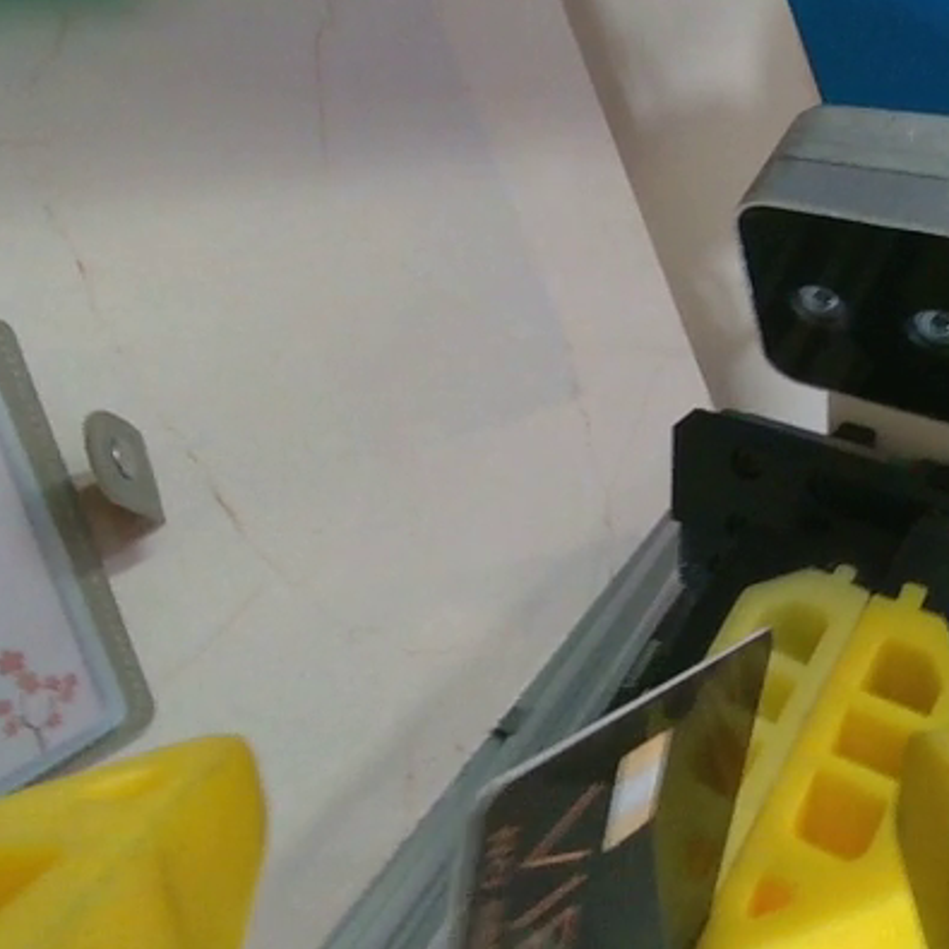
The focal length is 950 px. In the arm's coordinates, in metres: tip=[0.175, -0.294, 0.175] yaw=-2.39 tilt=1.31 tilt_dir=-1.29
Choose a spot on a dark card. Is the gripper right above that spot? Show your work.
Dark card: pixel (597, 878)
Going straight down, the gripper lands at: (579, 780)
Gap right in the image ≈ 0.012 m
Gap up in the image ≈ -0.007 m
Image right, in the arm's axes = (cos(yaw), sin(yaw)) = (cos(-2.39), sin(-2.39)) = (-0.731, -0.683)
Image up, in the arm's axes = (-sin(yaw), cos(yaw)) = (0.683, -0.731)
Move = gap right × image right + gap up × image up = 0.012 × (-0.731, -0.683) + (-0.007) × (0.683, -0.731) = (-0.014, -0.003) m
Target = tip + move = (0.175, -0.294) + (-0.014, -0.003) = (0.161, -0.297) m
Length of the move = √((-0.014)² + (-0.003)²) = 0.014 m
Lined up (within 0.02 m)? 0.014 < 0.02, so yes
